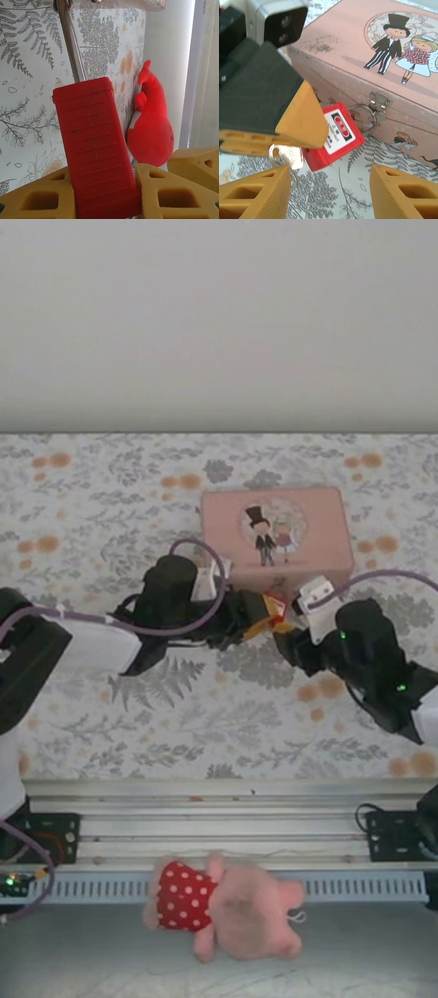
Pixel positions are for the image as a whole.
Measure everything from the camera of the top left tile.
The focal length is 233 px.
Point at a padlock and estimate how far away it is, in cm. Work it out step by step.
Pixel: (92, 139)
Edges: (58, 114), (115, 102)
Apparent size = √((115 − 58)² + (114 − 102)²) = 58 px
Physical size ≈ 1.9 cm
Depth = focal length × physical size / apparent size = 233 × 1.9 / 58 = 7.6 cm
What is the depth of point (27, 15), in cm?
16.8
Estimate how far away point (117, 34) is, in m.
0.36
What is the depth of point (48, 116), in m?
0.21
